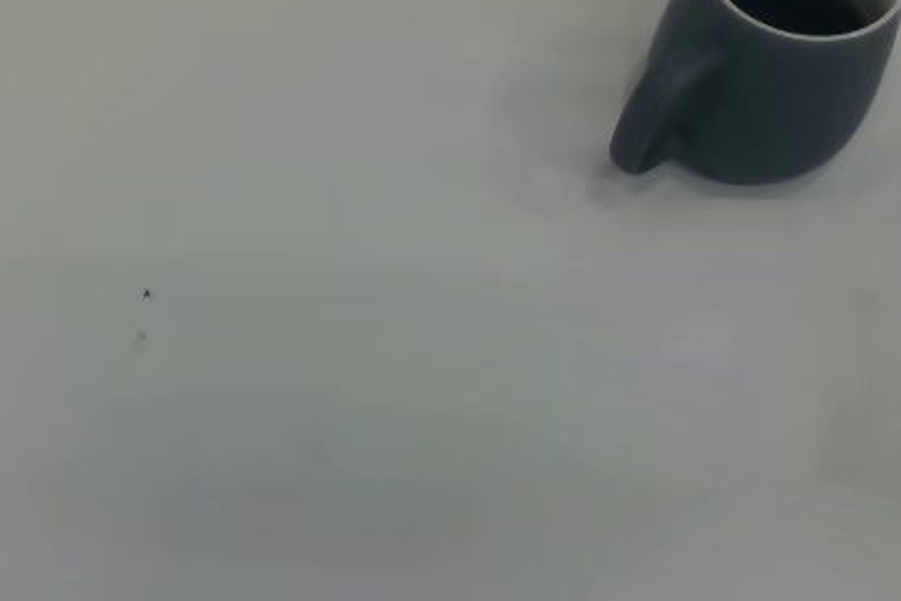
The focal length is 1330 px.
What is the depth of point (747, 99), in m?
0.527
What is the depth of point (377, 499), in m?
0.515
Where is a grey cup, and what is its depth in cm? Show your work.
Location: (767, 53)
Opposite edges: (665, 12), (874, 99)
Size in pixels = sqrt((874 - 665)^2 + (99 - 12)^2) = 226 px
Physical size ≈ 9.3 cm
Distance = focal length * physical size / size in pixels = 1330 * 9.3 / 226 = 54.7 cm
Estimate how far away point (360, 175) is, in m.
0.581
